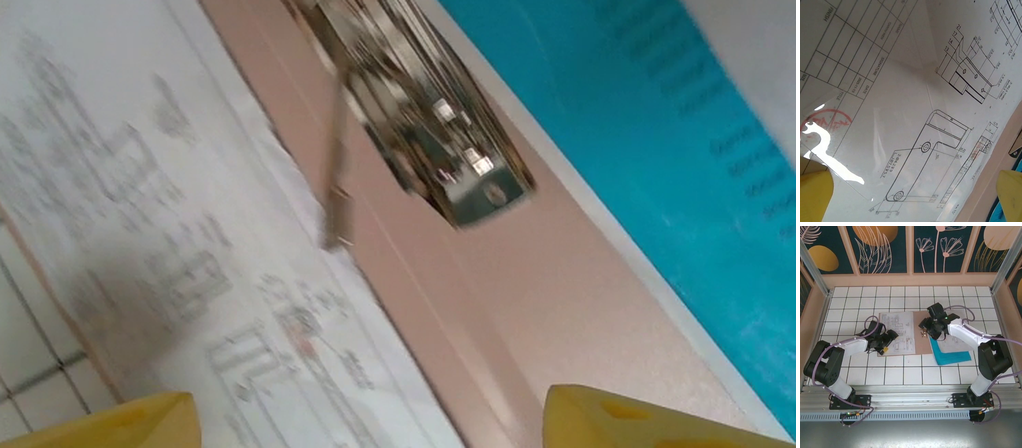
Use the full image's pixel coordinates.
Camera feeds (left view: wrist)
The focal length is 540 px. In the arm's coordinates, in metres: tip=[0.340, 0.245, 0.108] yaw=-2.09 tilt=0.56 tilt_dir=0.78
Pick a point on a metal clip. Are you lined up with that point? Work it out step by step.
Metal clip: at (412, 130)
Where the gripper would land: (522, 245)
Offset right in the picture ≈ -0.037 m
Offset up in the picture ≈ 0.034 m
Picture right, in the arm's axes = (cos(yaw), sin(yaw)) = (cos(-2.09), sin(-2.09)) = (-0.496, -0.868)
Picture up, in the arm's axes = (-sin(yaw), cos(yaw)) = (0.868, -0.496)
Move = offset right × picture right + offset up × picture up = -0.037 × (-0.496, -0.868) + 0.034 × (0.868, -0.496) = (0.048, 0.015) m
Goal = tip + move = (0.340, 0.245) + (0.048, 0.015) = (0.388, 0.260) m
Length of the move = √(0.048² + 0.015²) = 0.050 m
Lined up (within 0.02 m)? 0.050 ≥ 0.02, so no
